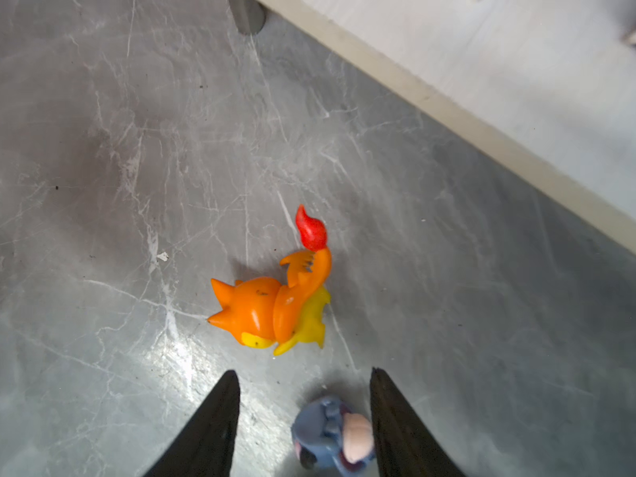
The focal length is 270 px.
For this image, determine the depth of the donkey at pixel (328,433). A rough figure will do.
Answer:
about 14 cm
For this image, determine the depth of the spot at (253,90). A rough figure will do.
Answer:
about 20 cm
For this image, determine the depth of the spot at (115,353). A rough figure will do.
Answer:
about 17 cm
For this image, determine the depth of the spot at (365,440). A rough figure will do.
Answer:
about 15 cm
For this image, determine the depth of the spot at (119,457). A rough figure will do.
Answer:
about 17 cm
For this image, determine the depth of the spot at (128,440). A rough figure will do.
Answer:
about 17 cm
